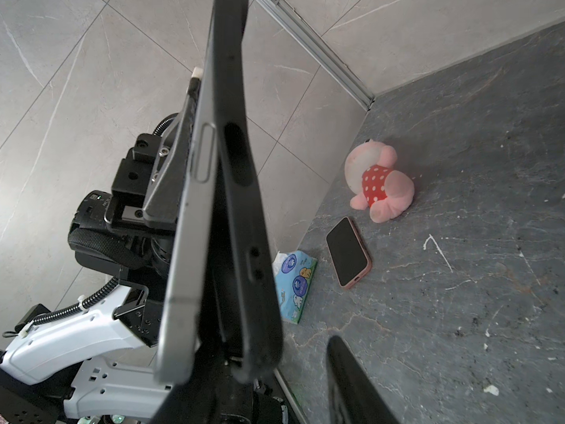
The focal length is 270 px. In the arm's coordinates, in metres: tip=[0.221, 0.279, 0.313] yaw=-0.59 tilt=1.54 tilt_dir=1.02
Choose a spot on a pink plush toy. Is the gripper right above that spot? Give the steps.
Pink plush toy: at (379, 181)
Where the gripper would land: below the image
Error right in the image ≈ 0.020 m
Error up in the image ≈ 0.364 m
Image right, in the arm's axes = (cos(yaw), sin(yaw)) = (cos(-0.59), sin(-0.59)) = (0.831, -0.556)
Image up, in the arm's axes = (-sin(yaw), cos(yaw)) = (0.556, 0.831)
Move = error right · image right + error up · image up = 0.020 · (0.831, -0.556) + 0.364 · (0.556, 0.831) = (0.219, 0.291) m
Target = tip + move = (0.221, 0.279) + (0.219, 0.291) = (0.440, 0.570) m
Distance to move = √(0.219² + 0.291²) = 0.364 m
Lined up (within 0.02 m)? 0.364 ≥ 0.02, so no
